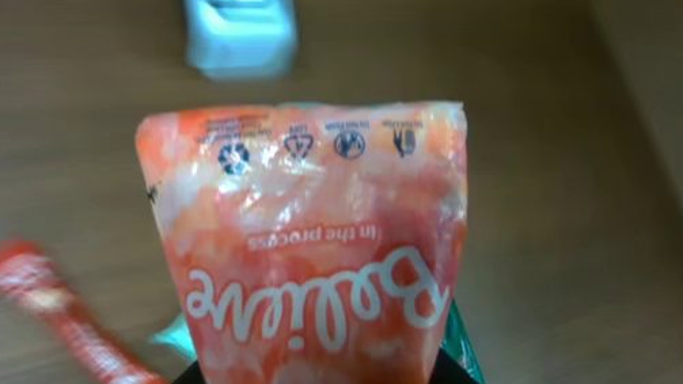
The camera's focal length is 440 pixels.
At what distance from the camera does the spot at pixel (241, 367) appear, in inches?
around 2.6 in
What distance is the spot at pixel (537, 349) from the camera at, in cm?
around 50.4 cm
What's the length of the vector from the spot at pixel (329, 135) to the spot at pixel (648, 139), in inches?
around 34.4 in
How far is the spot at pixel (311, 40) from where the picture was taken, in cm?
around 50.1 cm
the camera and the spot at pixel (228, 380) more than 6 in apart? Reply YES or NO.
NO
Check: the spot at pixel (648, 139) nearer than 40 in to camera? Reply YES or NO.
YES
